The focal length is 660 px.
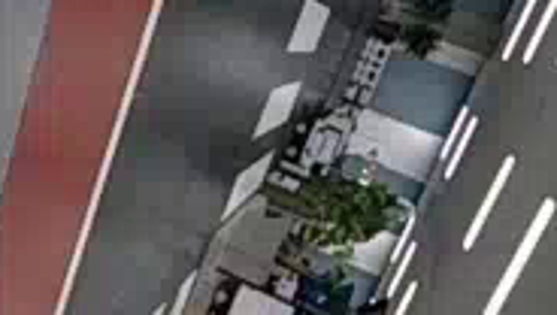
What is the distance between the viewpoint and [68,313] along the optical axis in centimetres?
337.8

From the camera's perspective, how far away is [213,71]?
14.044 feet

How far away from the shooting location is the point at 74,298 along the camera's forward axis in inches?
133.31

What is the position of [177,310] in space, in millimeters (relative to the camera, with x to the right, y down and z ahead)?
(-985, 1471, 6194)

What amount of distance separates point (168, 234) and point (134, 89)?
1963 millimetres

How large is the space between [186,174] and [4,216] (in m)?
2.34

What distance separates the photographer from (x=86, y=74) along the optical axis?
2.51m

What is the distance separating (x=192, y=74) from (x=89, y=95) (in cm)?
130.5

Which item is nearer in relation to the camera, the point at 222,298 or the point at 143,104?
the point at 143,104

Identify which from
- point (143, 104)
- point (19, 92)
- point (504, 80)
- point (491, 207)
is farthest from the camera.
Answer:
point (504, 80)

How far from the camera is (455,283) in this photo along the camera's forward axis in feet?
27.29

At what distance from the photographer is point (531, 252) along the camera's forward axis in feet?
19.62

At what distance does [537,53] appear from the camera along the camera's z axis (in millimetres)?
9842

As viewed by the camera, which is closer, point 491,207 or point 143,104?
point 143,104

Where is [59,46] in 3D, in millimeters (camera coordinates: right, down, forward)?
(-769, -388, 2218)

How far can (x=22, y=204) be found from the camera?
242.3 cm

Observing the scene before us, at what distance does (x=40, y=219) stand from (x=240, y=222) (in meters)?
5.25

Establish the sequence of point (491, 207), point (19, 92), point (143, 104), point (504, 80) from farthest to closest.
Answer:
1. point (504, 80)
2. point (491, 207)
3. point (143, 104)
4. point (19, 92)

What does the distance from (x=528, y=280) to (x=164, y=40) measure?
398.0 centimetres

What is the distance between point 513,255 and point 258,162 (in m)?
2.81

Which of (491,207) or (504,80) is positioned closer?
(491,207)

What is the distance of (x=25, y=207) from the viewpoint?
2450 mm

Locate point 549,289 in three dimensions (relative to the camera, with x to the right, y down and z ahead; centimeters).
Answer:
(196.7, 98.2, 518.1)
